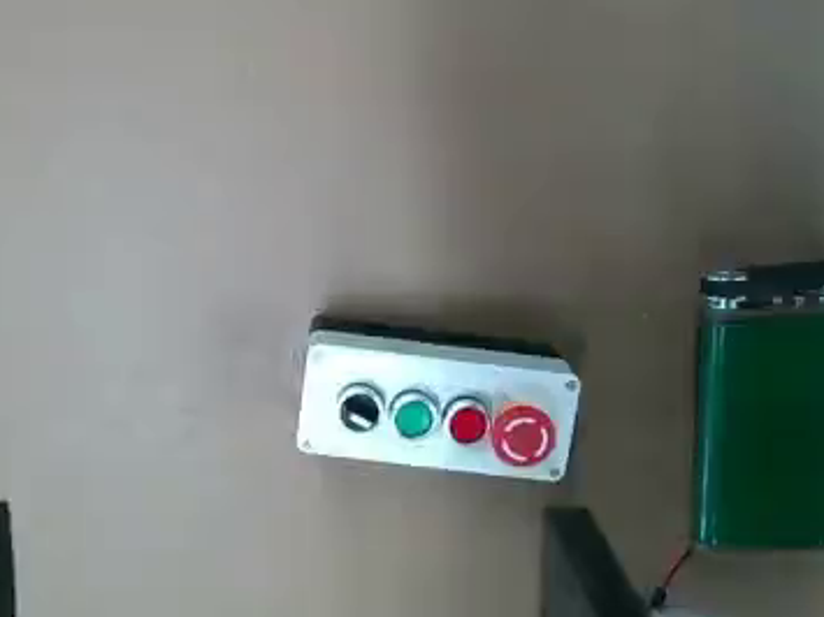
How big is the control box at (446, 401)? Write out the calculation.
True span ≈ 16.8 cm
Edge pixels: (305, 384), (574, 417)
Span in the image = √((574 − 305)² + (417 − 384)²) = 271 px
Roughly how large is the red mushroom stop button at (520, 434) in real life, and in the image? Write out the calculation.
True span ≈ 3.8 cm
Edge pixels: (493, 434), (555, 434)
Span in the image = 555 − 493 = 62 px
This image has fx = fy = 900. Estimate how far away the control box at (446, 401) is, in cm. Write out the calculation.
Depth = focal length × true span ÷ span in the image = 900 × 16.8 ÷ 271 = 55.8 cm
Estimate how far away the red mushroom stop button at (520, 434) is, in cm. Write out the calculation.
Depth = focal length × true span ÷ span in the image = 900 × 3.8 ÷ 62 = 55.2 cm
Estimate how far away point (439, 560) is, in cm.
64.6
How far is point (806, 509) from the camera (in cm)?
57.4
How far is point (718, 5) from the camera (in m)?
0.585
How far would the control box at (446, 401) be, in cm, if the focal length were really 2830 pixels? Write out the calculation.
Depth = focal length × true span ÷ span in the image = 2830 × 16.8 ÷ 271 = 175.4 cm
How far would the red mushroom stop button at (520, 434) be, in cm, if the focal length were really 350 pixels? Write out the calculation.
Depth = focal length × true span ÷ span in the image = 350 × 3.8 ÷ 62 = 21.5 cm
